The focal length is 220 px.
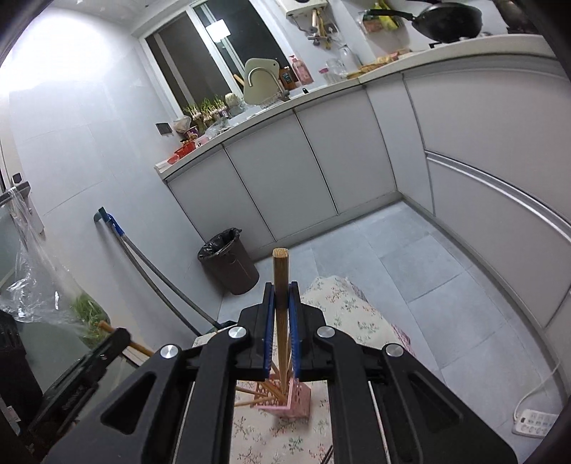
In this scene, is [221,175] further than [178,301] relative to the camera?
Yes

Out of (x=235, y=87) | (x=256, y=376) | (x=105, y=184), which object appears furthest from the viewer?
(x=235, y=87)

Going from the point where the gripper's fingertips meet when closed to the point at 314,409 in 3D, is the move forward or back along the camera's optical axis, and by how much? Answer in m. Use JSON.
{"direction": "forward", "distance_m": 0.199}

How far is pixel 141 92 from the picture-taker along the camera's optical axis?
42.46 inches

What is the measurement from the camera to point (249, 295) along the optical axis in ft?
3.829

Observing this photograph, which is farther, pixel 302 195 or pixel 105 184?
pixel 302 195

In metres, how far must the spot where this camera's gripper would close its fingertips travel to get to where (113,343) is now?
0.160

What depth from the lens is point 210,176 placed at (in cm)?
112.0

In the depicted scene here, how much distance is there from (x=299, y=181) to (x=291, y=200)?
0.116m

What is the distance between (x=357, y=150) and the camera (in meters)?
1.073

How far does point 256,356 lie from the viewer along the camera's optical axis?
7.2cm

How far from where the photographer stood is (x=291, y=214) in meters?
1.253

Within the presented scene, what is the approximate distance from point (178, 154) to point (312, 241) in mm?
965

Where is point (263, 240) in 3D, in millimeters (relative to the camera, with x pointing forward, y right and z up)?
(1328, -112, -26)

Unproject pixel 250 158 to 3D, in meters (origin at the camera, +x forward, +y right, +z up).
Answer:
(1.085, -0.163, 0.399)

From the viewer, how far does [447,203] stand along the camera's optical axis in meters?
0.693

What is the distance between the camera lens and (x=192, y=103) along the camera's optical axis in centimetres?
148.2

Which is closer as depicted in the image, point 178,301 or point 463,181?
point 463,181

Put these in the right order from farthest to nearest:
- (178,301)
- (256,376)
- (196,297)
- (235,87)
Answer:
(235,87) > (196,297) > (178,301) > (256,376)

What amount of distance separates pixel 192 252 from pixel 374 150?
3.790 ft

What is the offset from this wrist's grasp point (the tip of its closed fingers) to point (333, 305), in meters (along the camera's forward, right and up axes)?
(0.397, 0.129, -0.141)

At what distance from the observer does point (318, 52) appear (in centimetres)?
119.5

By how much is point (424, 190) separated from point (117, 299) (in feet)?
4.368

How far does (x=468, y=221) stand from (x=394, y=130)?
1.814ft

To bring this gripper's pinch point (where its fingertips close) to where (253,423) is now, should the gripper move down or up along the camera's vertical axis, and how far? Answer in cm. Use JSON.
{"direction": "down", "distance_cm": 36.6}

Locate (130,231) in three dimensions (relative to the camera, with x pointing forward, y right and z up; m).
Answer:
(0.755, -0.625, 0.017)

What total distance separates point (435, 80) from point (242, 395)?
39.72 inches
